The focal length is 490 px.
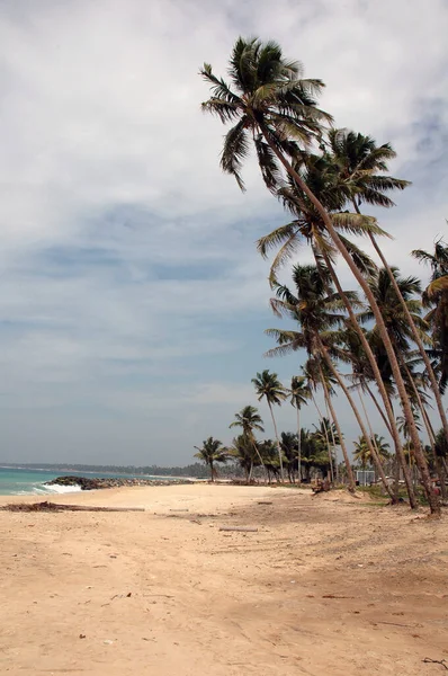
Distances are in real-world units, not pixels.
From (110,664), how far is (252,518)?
13.3 metres

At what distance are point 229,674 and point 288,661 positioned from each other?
0.63 meters

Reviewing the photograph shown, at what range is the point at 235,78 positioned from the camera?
56.7 feet

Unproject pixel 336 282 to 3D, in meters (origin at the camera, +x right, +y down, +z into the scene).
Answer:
(4.60, -2.29, 20.22)

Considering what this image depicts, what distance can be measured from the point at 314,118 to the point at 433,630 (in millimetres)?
15789

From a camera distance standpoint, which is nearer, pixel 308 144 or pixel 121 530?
pixel 121 530

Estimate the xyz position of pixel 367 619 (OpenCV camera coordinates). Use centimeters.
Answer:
(168, 329, 576)

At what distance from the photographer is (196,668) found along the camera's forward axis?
4.17 m

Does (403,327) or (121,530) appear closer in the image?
(121,530)

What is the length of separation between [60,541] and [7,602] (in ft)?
15.3

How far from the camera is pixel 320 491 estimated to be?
94.5ft

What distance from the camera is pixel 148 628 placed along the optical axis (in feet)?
17.1

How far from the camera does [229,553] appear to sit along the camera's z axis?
33.7 ft

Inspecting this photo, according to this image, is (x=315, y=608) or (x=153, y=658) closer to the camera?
(x=153, y=658)

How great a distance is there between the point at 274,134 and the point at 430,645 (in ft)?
53.7

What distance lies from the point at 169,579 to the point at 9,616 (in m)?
2.93

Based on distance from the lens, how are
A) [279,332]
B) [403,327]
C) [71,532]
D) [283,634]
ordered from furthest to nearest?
[279,332] → [403,327] → [71,532] → [283,634]

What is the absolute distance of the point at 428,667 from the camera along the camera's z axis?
429 cm

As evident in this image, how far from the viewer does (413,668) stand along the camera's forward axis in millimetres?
4258

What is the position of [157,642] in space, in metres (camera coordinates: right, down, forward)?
(-0.65, 2.94, 4.76)

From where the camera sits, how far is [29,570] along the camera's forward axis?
291 inches

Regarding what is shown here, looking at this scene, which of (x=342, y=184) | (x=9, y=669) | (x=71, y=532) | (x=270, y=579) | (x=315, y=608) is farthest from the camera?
(x=342, y=184)

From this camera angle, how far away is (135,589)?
6.88m
